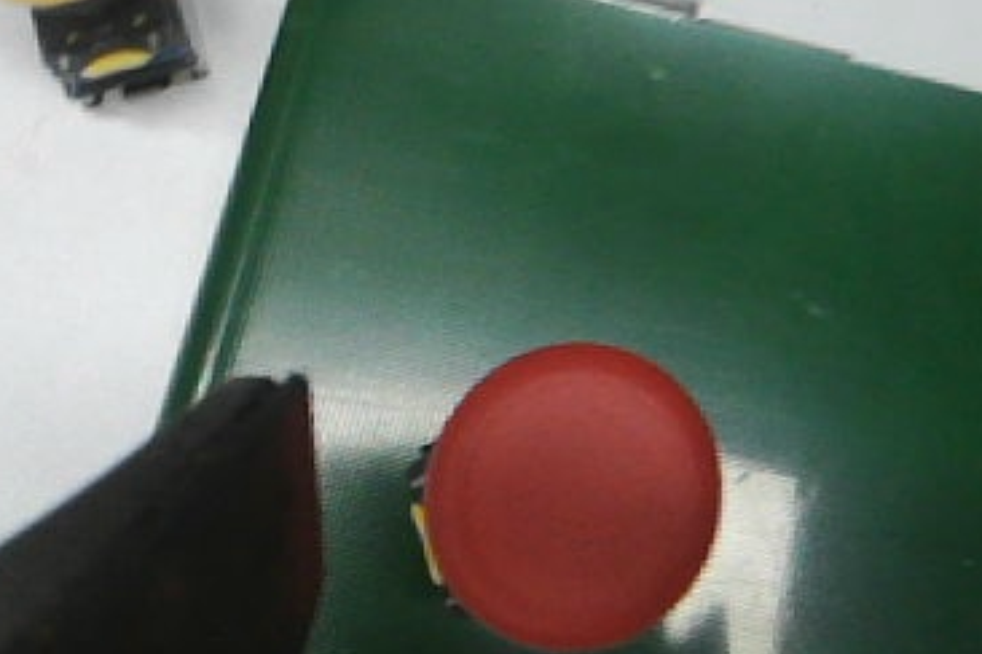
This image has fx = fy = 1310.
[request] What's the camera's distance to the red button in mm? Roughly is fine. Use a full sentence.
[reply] Looking through the camera, the red button is about 148 millimetres away.
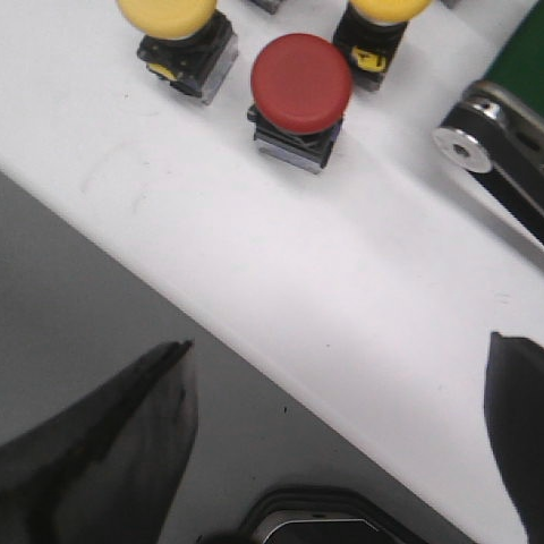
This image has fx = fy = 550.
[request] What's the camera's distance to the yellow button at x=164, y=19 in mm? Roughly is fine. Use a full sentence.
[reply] Looking through the camera, the yellow button at x=164, y=19 is about 206 millimetres away.
